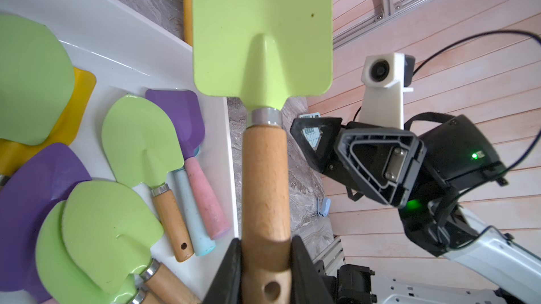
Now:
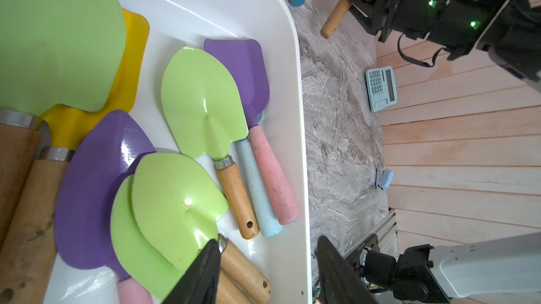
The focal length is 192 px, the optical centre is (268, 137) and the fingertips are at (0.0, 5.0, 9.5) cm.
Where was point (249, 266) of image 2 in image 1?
[182, 288]
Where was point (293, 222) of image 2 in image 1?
[222, 236]
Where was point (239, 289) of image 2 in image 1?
out of view
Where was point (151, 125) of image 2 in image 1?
[90, 158]
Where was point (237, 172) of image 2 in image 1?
[172, 197]
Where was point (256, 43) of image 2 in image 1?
[193, 93]
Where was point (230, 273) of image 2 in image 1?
[160, 296]
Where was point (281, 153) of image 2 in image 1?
[214, 180]
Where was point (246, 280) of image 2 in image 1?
[178, 302]
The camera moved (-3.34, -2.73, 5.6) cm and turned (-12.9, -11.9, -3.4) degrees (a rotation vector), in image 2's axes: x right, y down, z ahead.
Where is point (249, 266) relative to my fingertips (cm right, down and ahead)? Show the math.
In image 1: (182, 288)
Lens distortion: small
Without the rotation = (182, 288) rotated by (12.9, 11.9, 3.4) degrees = (228, 218)
Shift in y = 218 - 266 = -48 px
Pixels from centre = 218 - 137 = 81 px
Depth = (focal length * move down - pixels from centre * move ahead) / shift = (192 * (-2.73) - 81 * 5.6) / (-48) = (-524.16 - 453.6) / (-48) = -977.76 / (-48) = 20.4 cm
Right of the camera ≈ -2.0 cm
Down from the camera ≈ 12.9 cm
From the fingertips = (right, down, depth) - fingertips = (-2.0, 12.9, 20.4) - (0.0, 5.0, 9.5) = (-2.0, 7.9, 10.9) cm
Would the fingertips close on that exact spot? no
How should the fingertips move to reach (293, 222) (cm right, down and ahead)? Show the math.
In image 1: (222, 236)
Lens distortion: small
Without the rotation = (222, 236) rotated by (12.9, 11.9, 3.4) degrees = (261, 183)
Shift in y = 183 - 222 = -39 px
Pixels from centre = 183 - 137 = 46 px
Depth = (focal length * move down - pixels from centre * move ahead) / shift = (192 * (-2.73) - 46 * 5.6) / (-39) = (-524.16 - 257.6) / (-39) = -781.76 / (-39) = 20.0 cm
Right of the camera ≈ 2.6 cm
Down from the camera ≈ 8.3 cm
From the fingertips = (right, down, depth) - fingertips = (2.6, 8.3, 20.0) - (0.0, 5.0, 9.5) = (2.6, 3.3, 10.5) cm
Would the fingertips close on that exact spot? no
